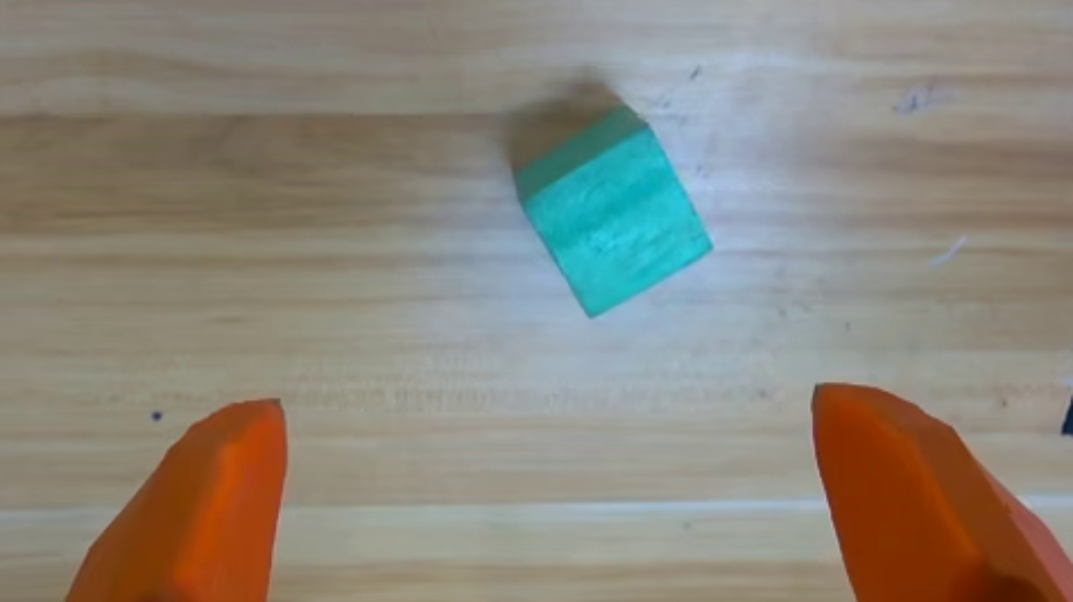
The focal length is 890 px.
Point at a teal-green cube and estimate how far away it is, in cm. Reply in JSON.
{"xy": [612, 211], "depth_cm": 24.2}
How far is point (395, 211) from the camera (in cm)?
28.1
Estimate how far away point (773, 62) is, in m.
0.266
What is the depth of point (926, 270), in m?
0.295
